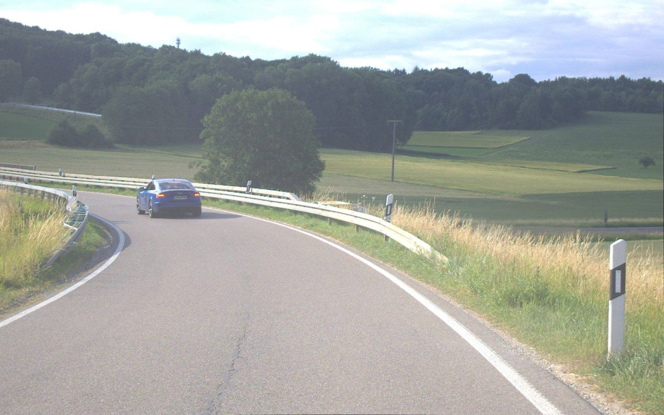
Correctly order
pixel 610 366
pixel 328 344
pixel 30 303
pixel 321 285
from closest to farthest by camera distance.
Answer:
pixel 610 366
pixel 328 344
pixel 30 303
pixel 321 285

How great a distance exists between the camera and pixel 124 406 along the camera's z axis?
813 cm

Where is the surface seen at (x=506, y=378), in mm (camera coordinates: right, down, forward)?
(1368, 1349, 9162)

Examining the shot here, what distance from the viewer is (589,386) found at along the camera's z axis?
885 cm

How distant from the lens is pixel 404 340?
11.4 metres

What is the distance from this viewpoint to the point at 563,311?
12598mm

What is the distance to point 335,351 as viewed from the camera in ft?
35.0

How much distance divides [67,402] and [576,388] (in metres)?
3.70

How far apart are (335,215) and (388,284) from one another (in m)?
18.3

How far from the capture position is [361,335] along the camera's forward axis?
1179 cm

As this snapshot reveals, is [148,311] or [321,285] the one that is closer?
[148,311]

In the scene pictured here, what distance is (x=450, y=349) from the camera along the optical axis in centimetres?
1074

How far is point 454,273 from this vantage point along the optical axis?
17517 millimetres

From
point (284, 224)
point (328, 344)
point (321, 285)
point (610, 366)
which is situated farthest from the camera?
point (284, 224)

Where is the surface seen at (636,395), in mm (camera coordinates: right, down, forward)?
(2135, 1328, 8237)

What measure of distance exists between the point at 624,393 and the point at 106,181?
2505 inches

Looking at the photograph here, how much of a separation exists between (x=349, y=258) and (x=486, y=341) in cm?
1174

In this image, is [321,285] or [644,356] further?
[321,285]

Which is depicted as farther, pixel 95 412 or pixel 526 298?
pixel 526 298

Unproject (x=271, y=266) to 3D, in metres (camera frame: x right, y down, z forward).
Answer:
(-1.06, 1.12, 21.33)

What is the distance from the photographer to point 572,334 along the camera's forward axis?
1113 centimetres

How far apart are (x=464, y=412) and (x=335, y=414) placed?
860 millimetres

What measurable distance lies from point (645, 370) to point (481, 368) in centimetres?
151
